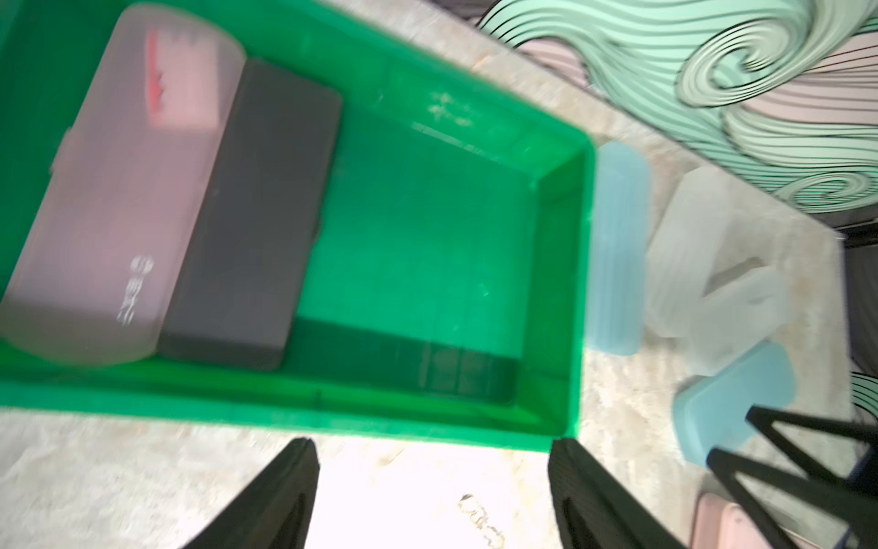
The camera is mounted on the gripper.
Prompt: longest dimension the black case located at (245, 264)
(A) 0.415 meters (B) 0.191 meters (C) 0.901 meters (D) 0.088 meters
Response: (B)

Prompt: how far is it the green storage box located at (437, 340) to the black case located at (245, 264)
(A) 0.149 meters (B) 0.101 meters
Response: (A)

